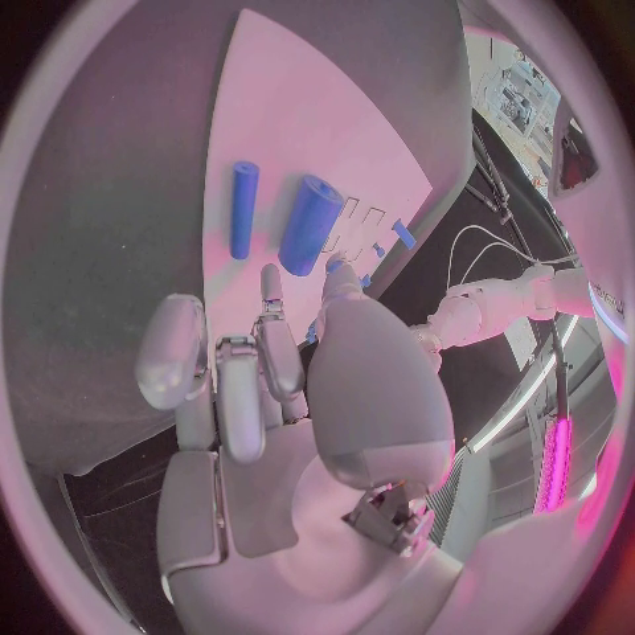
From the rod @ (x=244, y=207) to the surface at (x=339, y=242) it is 11.8 centimetres.
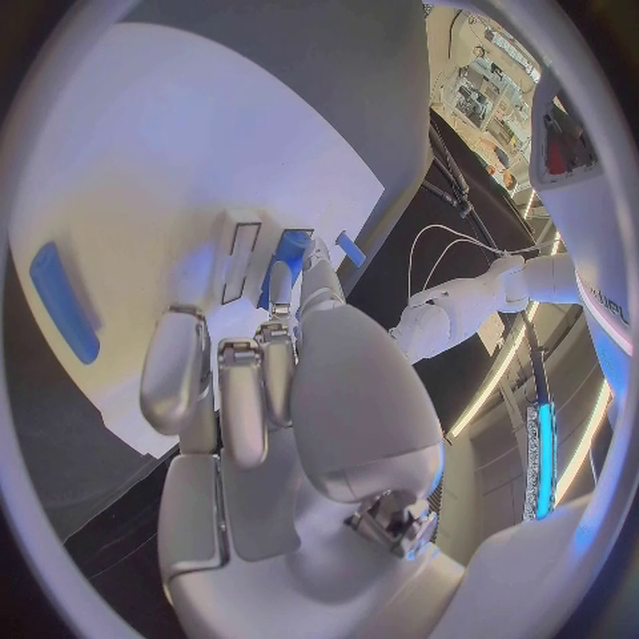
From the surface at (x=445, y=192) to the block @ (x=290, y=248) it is 73.0 centimetres.
